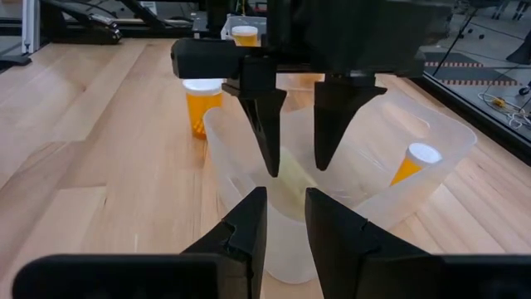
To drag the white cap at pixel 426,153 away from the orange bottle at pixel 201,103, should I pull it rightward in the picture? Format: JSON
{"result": "yes"}

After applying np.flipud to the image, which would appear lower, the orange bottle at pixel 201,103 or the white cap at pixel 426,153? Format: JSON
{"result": "the orange bottle"}

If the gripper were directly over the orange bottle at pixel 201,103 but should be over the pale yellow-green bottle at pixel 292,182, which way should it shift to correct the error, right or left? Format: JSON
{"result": "right"}

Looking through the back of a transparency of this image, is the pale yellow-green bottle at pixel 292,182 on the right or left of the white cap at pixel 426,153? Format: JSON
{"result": "right"}

